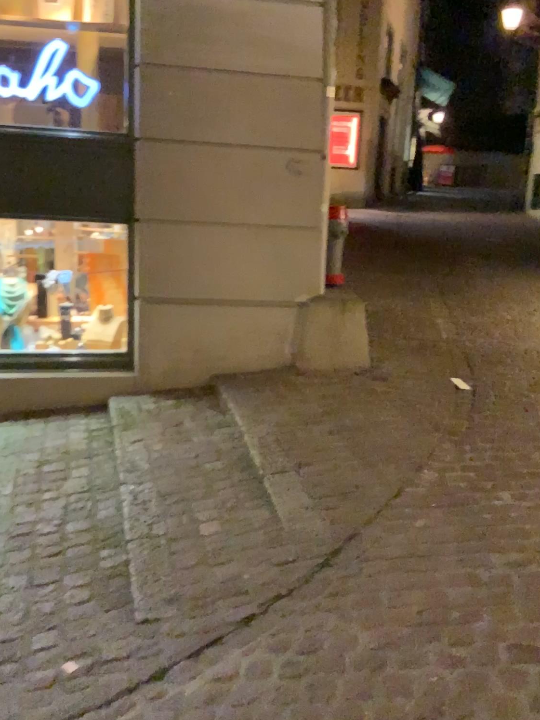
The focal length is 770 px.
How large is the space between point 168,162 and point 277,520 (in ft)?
7.95

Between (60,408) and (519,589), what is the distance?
3.07 metres

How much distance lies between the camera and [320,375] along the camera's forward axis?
15.4 feet

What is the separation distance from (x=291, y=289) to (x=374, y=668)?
3.03 m

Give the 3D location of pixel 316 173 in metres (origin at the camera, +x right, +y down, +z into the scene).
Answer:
(0.29, -1.16, 4.76)

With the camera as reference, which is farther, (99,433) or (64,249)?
(64,249)

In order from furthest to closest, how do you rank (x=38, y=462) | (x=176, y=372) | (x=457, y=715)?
(x=176, y=372) → (x=38, y=462) → (x=457, y=715)

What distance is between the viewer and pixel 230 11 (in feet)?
14.6

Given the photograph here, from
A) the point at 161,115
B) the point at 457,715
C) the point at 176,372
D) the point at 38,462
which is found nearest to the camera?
the point at 457,715

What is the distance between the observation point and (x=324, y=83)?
4627mm

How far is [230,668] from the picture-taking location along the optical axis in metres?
2.23

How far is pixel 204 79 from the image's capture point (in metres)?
4.52

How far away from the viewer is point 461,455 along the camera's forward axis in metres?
3.59

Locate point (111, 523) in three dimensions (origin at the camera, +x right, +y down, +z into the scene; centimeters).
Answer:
(-66, 68, 321)

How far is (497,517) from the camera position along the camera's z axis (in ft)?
9.74

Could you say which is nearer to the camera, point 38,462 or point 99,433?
point 38,462

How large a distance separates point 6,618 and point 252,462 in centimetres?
135

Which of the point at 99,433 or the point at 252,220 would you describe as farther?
the point at 252,220

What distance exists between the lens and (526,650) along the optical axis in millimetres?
2143

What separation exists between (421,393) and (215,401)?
1193mm

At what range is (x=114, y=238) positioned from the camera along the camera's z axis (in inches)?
187

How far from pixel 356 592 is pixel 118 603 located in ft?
2.66

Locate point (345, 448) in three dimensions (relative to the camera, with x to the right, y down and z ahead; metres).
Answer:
(0.37, 0.43, 3.71)
